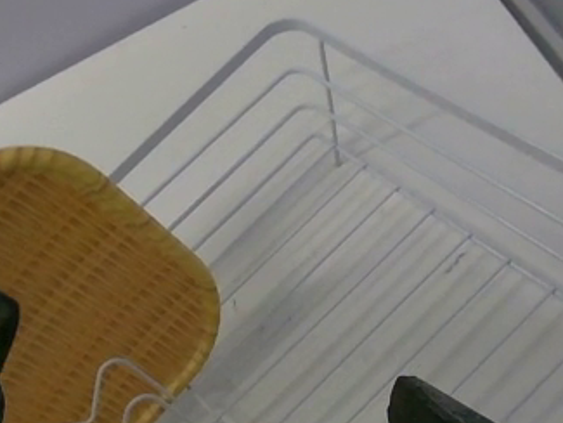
Lining my fingers up with the rack at (x=428, y=293) takes a sideways move of 0.138 metres to the right.
The lateral shift required before the jaws line up with the rounded-square bamboo plate at (x=64, y=311) is 0.079 metres to the left.
Measured along the approach axis, the fingertips are short of the rounded-square bamboo plate at (x=64, y=311) by 0.156 metres.
The forward distance from the fingertips along the gripper's pointing direction to the rack at (x=428, y=293) is 0.203 metres.
